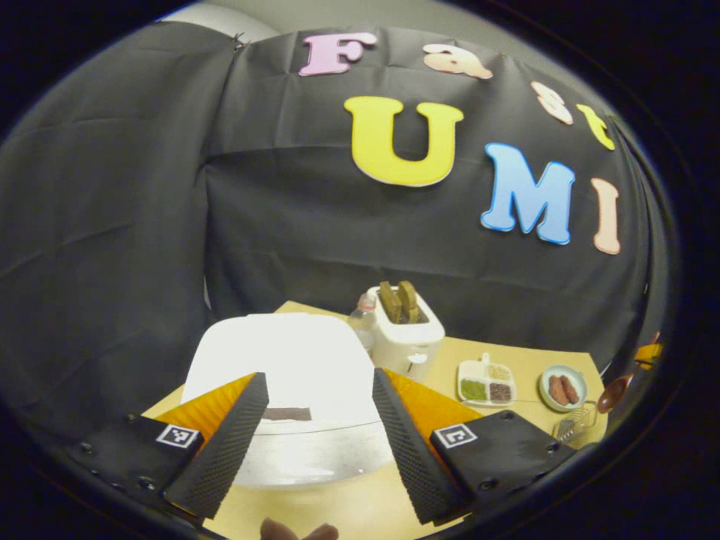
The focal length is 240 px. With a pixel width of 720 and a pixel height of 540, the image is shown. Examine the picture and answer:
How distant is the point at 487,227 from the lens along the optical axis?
25.25 inches

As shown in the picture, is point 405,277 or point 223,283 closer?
point 405,277

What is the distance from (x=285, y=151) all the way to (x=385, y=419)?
799mm

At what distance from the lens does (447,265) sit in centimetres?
69.7

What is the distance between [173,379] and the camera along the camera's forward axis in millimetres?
633

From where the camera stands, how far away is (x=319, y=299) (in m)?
0.802

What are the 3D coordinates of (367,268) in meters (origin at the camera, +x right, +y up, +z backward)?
(0.025, 0.004, -0.740)

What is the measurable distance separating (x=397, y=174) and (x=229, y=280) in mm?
755

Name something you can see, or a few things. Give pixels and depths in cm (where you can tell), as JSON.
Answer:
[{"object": "white rice cooker", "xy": [282, 376]}, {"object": "toaster", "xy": [403, 334], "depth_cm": 43.2}]

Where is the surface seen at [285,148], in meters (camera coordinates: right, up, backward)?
(-0.223, 0.451, -0.652)

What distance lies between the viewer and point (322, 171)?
0.664 m

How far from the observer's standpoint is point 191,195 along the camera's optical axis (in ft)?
2.210

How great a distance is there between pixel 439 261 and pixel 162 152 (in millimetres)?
986

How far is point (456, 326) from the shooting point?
2.470 feet

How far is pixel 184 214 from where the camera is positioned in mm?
662

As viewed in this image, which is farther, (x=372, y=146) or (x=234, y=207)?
(x=234, y=207)

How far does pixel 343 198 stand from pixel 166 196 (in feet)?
1.958
